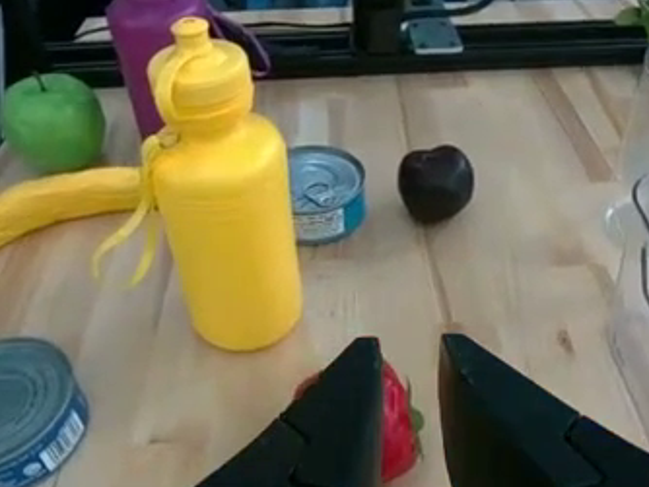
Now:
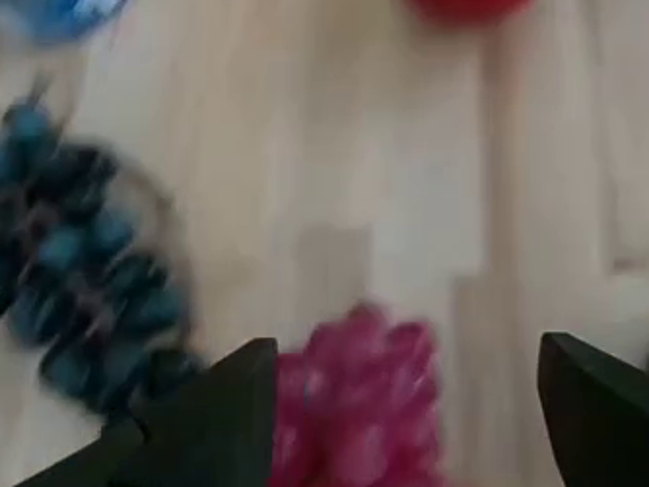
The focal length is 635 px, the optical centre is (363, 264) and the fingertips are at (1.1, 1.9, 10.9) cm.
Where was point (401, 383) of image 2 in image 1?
out of view
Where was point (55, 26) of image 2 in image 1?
out of view
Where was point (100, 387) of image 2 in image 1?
out of view
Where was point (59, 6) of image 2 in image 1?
[3, 479]
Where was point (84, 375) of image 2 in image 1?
out of view
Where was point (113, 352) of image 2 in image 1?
out of view
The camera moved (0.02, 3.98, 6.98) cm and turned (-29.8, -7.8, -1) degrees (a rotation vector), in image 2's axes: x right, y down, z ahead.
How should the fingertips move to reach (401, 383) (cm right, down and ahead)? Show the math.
Match in image 1: out of view, so can't triangulate
Depth by eye ≈ 17.5 cm
Right of the camera = (x - centre x) × depth / focal length = (401 - 363) × 17.5 / 635 = 1.0 cm
Down from the camera = (y - centre y) × depth / focal length = (383 - 264) × 17.5 / 635 = 3.3 cm
From the fingertips = (right, down, depth) - fingertips = (1.0, 3.3, 17.5) - (1.1, 1.9, 10.9) = (-0.1, 1.4, 6.6) cm
Between the fingers? no
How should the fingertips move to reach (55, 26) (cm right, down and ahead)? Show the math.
Match in image 1: out of view, so can't triangulate
Depth by eye ≈ 28.2 cm
Right of the camera ≈ -13.8 cm
Down from the camera ≈ -10.7 cm
From the fingertips = (right, down, depth) - fingertips = (-13.8, -10.7, 28.2) - (1.1, 1.9, 10.9) = (-14.9, -12.6, 17.3) cm
Between the fingers? no
